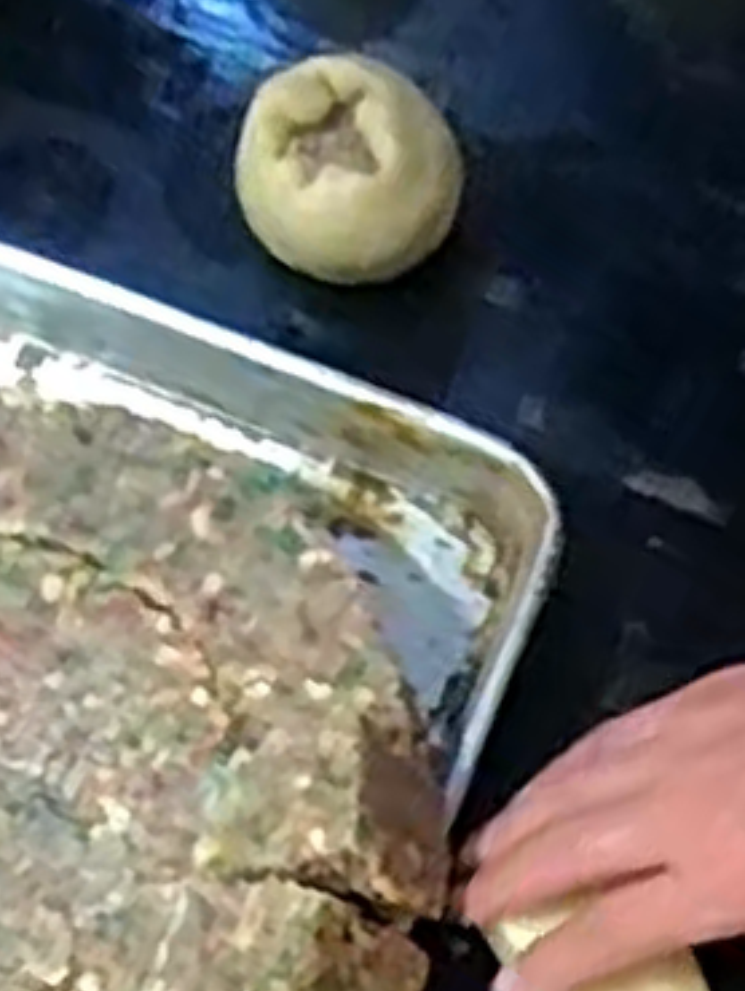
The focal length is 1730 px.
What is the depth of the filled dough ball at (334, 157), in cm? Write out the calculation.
Endpoints: (348, 54), (348, 288)
True span ≈ 8.4 cm
Span in pixels = 288 − 54 = 234 px
Distance from the camera = focal length × true span / span in pixels = 1730 × 8.4 / 234 = 62.1 cm
